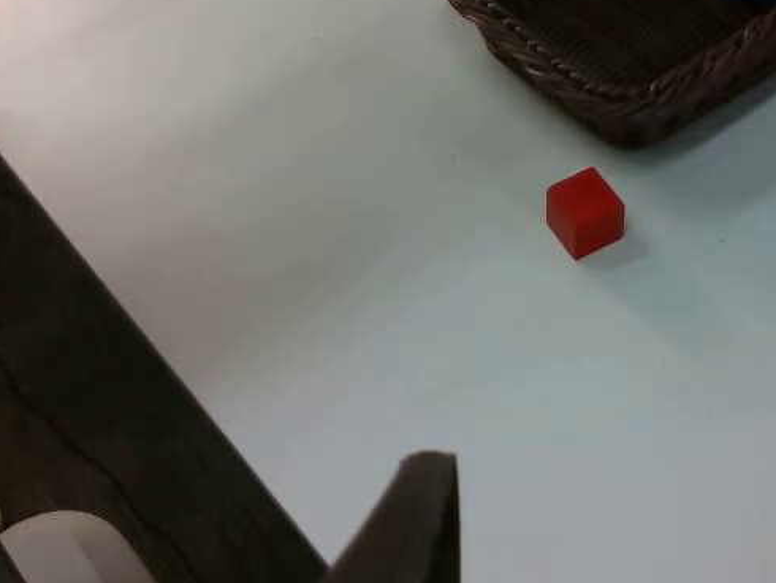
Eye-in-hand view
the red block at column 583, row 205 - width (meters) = 0.037
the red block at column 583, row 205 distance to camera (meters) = 0.472
